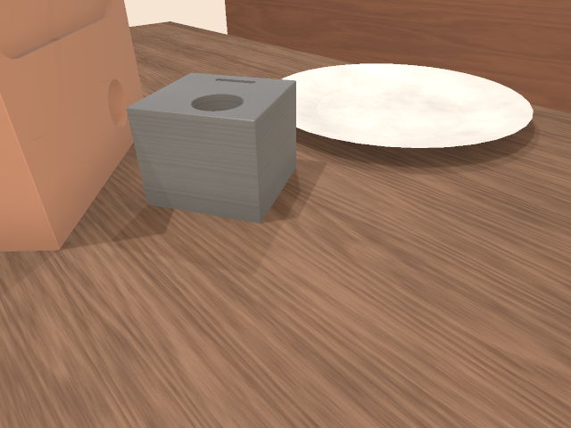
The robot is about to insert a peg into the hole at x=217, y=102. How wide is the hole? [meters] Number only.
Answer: 0.033
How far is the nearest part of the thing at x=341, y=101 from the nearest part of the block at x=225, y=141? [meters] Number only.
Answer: 0.031
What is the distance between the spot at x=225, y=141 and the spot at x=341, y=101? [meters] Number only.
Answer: 0.251
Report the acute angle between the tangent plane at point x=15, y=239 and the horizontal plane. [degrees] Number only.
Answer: 90
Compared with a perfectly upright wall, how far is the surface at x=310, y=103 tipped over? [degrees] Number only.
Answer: 73
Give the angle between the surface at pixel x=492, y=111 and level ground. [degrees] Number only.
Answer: 14
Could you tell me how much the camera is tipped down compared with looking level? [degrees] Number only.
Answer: 33
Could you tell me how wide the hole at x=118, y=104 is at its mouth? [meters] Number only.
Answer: 0.041
